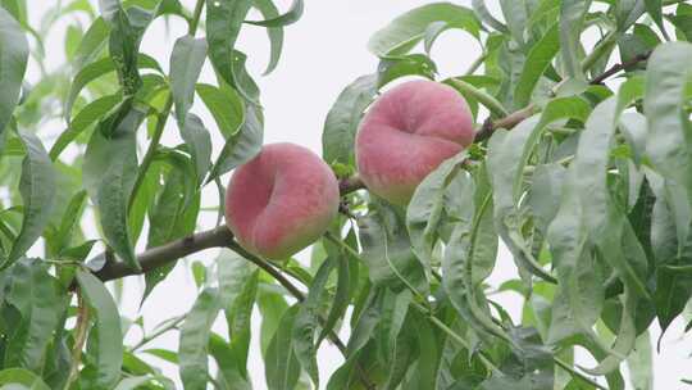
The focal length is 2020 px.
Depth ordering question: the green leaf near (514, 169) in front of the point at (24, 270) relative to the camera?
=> Yes
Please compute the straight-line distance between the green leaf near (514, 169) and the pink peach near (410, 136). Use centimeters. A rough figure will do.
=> They're about 19 cm apart.
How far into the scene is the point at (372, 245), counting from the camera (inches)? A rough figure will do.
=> Roughly 47 in.
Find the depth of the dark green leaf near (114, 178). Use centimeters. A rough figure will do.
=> It's 115 cm away.
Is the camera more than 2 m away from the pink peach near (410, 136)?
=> No
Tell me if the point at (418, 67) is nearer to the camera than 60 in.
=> Yes
